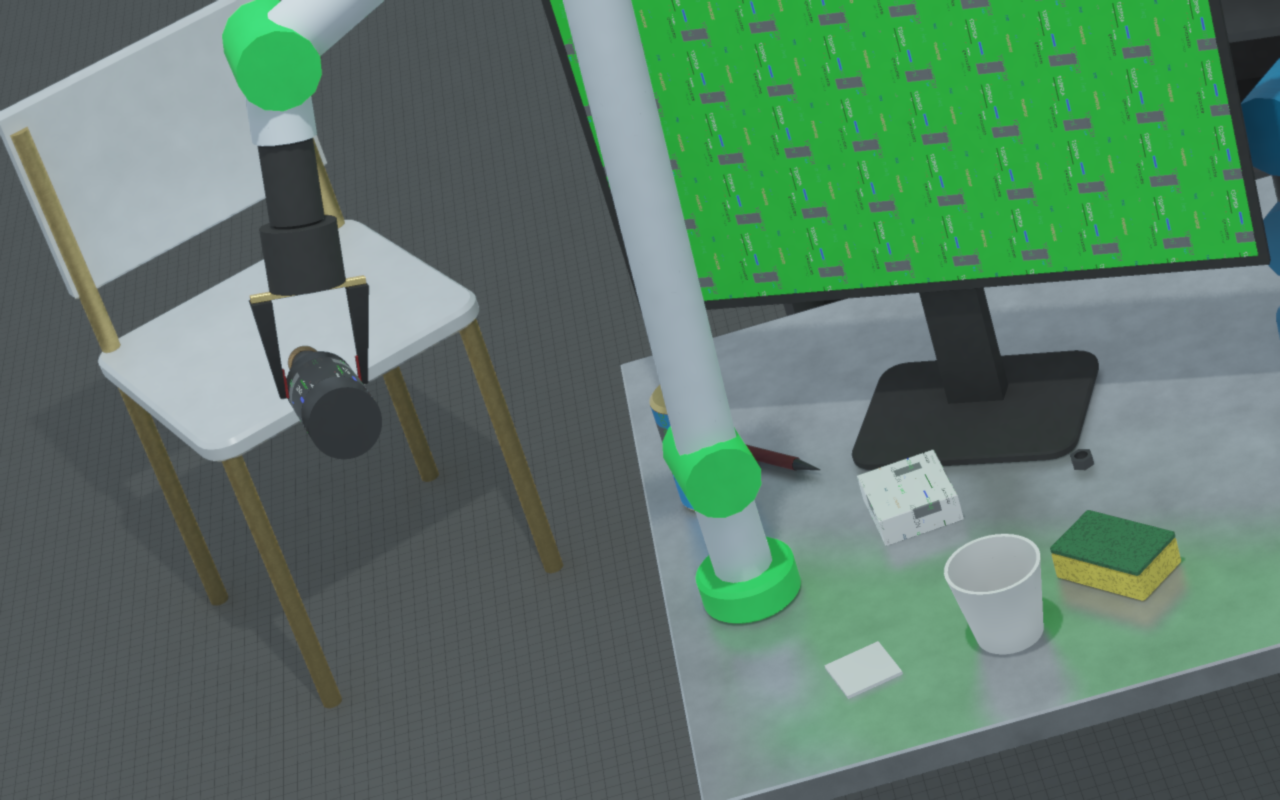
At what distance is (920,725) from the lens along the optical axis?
2611mm

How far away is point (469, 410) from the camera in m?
4.931

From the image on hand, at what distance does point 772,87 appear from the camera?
111.06 inches

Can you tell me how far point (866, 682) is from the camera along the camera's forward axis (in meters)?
2.674

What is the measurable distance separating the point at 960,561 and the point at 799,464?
33.0 cm

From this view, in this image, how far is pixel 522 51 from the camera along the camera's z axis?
5.997 metres

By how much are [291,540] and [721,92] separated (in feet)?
6.787

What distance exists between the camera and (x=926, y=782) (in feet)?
12.727

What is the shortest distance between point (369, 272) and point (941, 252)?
167.2cm

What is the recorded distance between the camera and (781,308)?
4.931 metres

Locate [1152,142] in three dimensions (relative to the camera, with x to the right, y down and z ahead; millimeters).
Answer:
(452, -227, 2745)

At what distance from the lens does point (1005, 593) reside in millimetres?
2610

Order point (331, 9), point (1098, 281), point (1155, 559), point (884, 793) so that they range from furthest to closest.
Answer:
point (884, 793), point (1098, 281), point (1155, 559), point (331, 9)

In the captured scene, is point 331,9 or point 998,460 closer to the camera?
point 331,9

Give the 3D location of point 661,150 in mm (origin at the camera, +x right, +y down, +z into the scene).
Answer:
(18, -207, 2580)

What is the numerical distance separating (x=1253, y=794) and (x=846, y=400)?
953 millimetres

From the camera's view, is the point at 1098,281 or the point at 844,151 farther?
the point at 1098,281

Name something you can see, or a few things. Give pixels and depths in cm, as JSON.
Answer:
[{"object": "box", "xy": [910, 497], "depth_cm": 284.0}, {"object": "tile", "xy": [863, 670], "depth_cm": 268.9}]
